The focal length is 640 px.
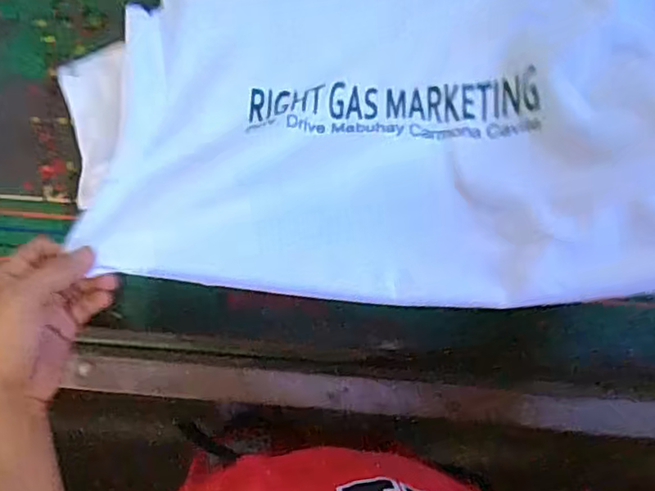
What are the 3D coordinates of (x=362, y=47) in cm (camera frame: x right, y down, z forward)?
(2.8, -16.9, 62.1)

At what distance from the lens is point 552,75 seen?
0.570 metres

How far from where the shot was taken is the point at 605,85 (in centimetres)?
54.8

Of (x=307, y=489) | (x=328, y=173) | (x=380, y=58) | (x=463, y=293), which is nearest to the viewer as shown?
(x=307, y=489)

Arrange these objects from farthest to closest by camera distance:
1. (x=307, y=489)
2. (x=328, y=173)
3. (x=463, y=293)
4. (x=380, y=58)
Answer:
(x=380, y=58) → (x=328, y=173) → (x=463, y=293) → (x=307, y=489)

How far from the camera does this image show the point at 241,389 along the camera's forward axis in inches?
24.82

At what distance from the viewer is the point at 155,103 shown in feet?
1.944

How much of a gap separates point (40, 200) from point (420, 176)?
1.221 feet

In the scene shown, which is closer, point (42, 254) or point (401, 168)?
point (42, 254)

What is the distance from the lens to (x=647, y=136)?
1.684 feet

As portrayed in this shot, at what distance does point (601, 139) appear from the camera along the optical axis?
0.525 m

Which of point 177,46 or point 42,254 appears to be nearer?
point 42,254

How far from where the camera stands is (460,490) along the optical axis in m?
0.504

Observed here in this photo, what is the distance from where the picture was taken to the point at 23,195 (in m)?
0.642

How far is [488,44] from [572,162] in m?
0.138

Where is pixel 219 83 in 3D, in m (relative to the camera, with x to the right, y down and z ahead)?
(-0.100, -0.139, 0.608)

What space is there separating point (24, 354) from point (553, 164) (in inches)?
16.62

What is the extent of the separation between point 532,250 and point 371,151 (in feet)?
0.522

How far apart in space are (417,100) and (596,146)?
15.6 cm

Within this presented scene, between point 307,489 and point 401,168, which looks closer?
point 307,489

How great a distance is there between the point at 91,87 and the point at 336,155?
0.263 metres

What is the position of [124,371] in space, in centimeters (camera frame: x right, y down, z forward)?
(-20.0, 12.6, 60.4)

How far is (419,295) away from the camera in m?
0.507
